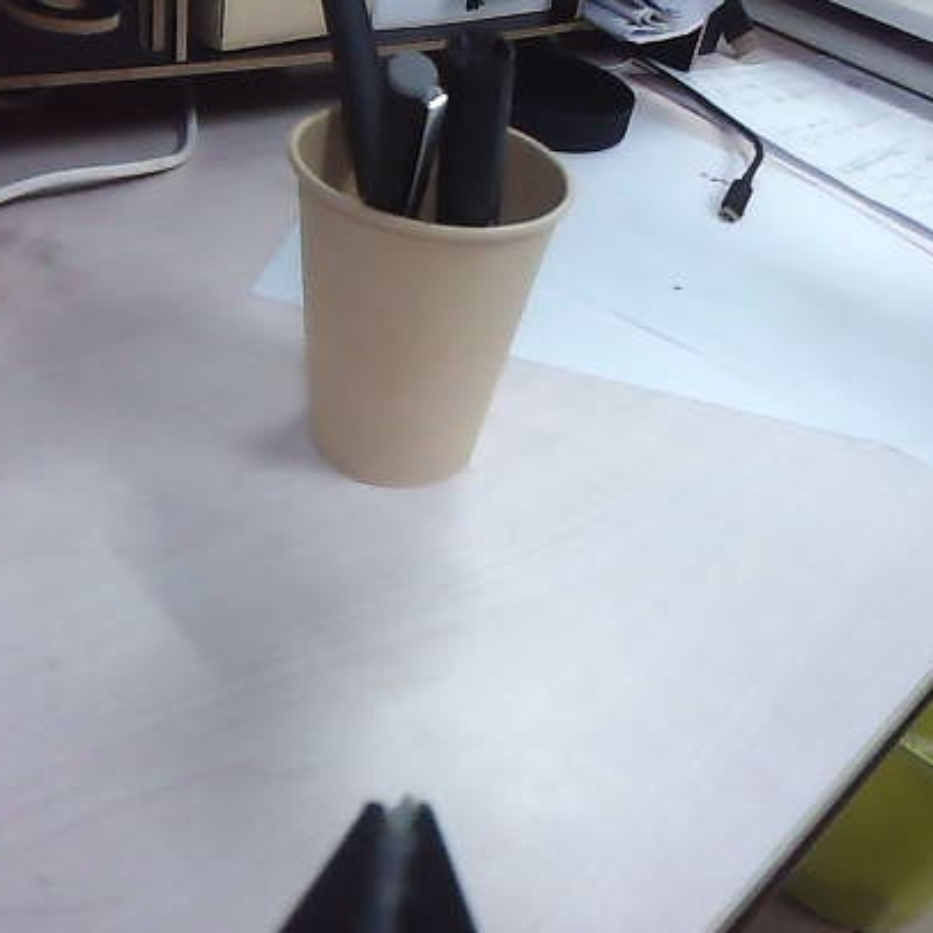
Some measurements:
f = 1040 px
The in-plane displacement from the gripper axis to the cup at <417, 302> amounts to 1.5 cm left and 2.2 cm down.
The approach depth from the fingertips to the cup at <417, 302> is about 18.1 cm.
